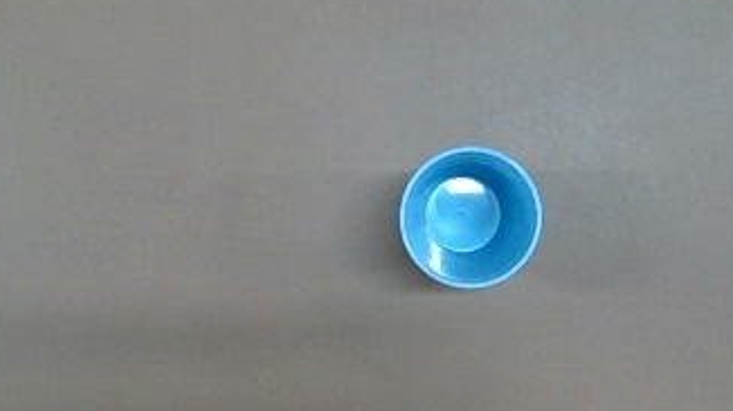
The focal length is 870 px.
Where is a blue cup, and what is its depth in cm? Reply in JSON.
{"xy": [471, 214], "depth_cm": 60.4}
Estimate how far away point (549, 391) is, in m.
0.625
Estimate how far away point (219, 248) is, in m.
0.619
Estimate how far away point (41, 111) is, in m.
0.610
